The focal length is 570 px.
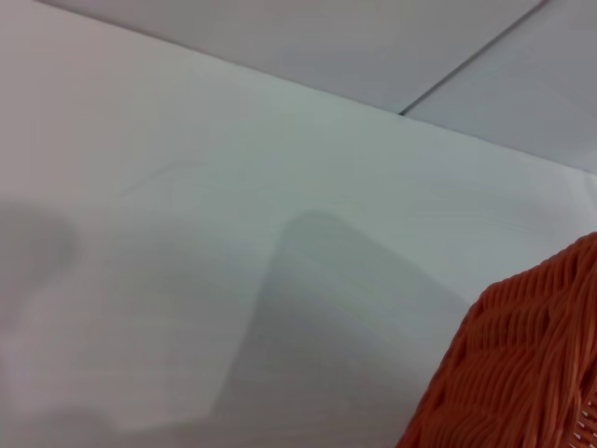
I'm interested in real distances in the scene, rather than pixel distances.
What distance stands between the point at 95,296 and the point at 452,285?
230mm

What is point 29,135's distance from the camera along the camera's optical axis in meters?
0.249

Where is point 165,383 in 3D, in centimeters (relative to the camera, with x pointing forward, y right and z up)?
(23.6, -5.2, -6.5)

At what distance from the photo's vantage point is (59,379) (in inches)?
8.44

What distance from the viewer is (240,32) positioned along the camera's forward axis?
1.053ft

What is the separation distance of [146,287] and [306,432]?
9.9cm

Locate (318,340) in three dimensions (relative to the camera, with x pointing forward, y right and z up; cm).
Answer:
(29.1, 1.3, -5.8)

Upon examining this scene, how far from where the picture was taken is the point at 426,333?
0.338 metres

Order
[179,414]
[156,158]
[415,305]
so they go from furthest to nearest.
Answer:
[415,305], [156,158], [179,414]

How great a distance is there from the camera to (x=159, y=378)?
0.236 meters

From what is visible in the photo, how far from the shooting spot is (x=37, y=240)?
0.232m

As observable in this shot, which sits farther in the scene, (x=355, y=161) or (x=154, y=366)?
(x=355, y=161)

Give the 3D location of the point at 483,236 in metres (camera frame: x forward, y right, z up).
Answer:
(0.417, 0.140, -0.007)

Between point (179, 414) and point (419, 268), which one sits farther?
point (419, 268)

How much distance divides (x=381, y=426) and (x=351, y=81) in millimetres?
215

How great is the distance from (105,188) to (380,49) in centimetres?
18.9

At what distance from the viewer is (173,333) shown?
24.8cm

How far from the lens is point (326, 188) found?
13.51 inches

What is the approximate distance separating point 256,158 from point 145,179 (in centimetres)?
7.1

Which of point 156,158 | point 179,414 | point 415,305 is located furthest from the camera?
point 415,305

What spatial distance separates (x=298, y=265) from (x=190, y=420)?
0.102 meters

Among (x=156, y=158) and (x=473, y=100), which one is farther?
(x=473, y=100)

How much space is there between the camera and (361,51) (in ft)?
1.149
